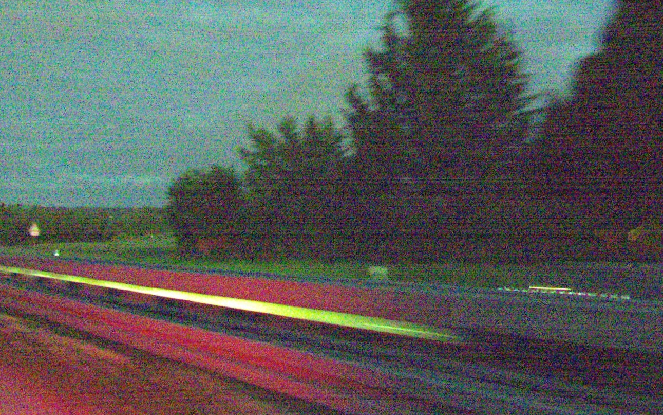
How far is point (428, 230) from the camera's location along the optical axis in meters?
24.6

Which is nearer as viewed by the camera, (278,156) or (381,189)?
(381,189)

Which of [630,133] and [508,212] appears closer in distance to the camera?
[630,133]

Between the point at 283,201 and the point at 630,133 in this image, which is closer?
the point at 630,133

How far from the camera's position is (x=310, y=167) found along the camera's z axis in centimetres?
3608

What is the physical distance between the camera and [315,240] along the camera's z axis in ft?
97.9

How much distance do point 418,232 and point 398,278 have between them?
6.24m

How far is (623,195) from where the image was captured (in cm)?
1813

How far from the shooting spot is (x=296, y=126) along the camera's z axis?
1388 inches

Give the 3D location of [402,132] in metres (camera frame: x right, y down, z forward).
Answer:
(3.44, -3.47, 24.64)

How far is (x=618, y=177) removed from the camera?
17.8 metres

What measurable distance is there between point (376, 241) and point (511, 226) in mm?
7639

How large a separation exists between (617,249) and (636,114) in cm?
512

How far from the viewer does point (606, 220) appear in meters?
19.2

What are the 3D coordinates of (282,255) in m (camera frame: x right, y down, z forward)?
(-2.93, 2.82, 31.19)

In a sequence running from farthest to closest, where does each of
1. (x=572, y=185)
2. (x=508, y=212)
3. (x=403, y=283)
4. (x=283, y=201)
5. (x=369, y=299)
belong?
(x=283, y=201), (x=508, y=212), (x=572, y=185), (x=403, y=283), (x=369, y=299)

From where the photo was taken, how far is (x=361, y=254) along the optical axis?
27.6 metres

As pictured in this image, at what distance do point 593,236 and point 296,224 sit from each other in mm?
18671

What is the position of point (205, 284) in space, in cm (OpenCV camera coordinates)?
(-563, 335, 2329)

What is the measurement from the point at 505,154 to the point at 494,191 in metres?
3.17

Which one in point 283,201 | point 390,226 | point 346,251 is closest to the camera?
point 390,226

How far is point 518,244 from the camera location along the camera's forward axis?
21504mm

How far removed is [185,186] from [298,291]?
79.2ft
